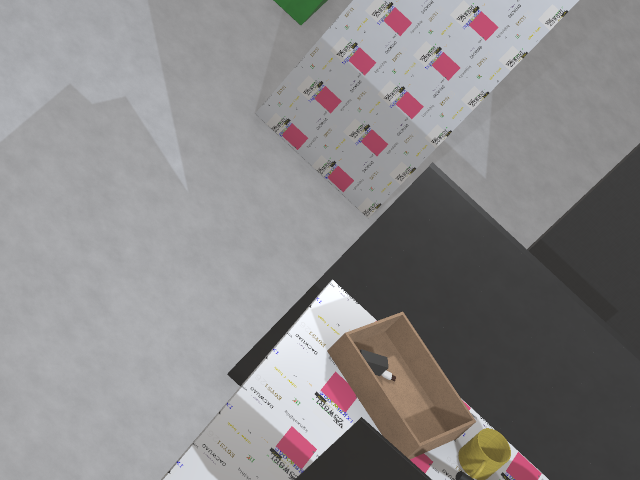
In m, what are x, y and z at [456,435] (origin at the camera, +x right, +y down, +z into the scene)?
(0.303, 0.434, 5.089)

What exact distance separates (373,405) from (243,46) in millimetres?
1967

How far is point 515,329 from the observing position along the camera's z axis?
5.43 metres

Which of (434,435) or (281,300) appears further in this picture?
(281,300)

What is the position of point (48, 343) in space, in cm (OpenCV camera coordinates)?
(-66.7, 25.4, 563.4)

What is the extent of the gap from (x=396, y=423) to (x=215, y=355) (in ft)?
3.45

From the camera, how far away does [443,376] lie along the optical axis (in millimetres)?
5111

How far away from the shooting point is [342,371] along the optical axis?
16.553 ft

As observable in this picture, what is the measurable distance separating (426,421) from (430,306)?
1.552 feet

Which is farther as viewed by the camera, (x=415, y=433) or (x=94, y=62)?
(x=94, y=62)

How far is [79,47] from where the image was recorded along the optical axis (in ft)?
20.72

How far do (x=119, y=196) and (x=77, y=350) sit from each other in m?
0.56

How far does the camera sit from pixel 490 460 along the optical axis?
5037 mm

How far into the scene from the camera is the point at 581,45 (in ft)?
25.21

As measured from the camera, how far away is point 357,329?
16.548ft

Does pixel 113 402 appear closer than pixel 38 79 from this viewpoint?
Yes

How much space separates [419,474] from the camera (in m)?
4.37
